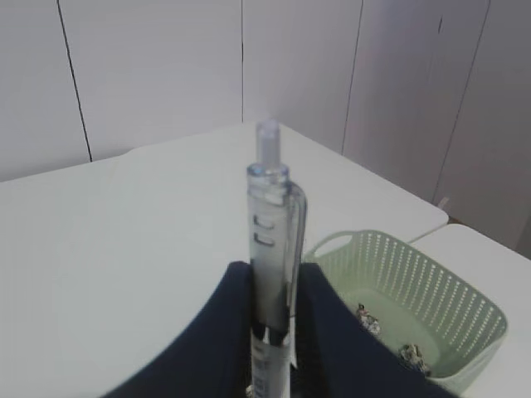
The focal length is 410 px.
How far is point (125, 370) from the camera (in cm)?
46.9
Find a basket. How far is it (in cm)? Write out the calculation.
Location: (425, 307)
Edge pixels: (381, 330), (432, 260)
Size in the image = √((432 − 381)² + (330 − 260)²) = 87 px
Actual size ≈ 10.9 cm
Distance = focal length × actual size / size in the image = 410 × 10.9 / 87 = 51.4 cm
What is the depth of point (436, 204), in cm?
187.9
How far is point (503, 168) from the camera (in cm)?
159.8
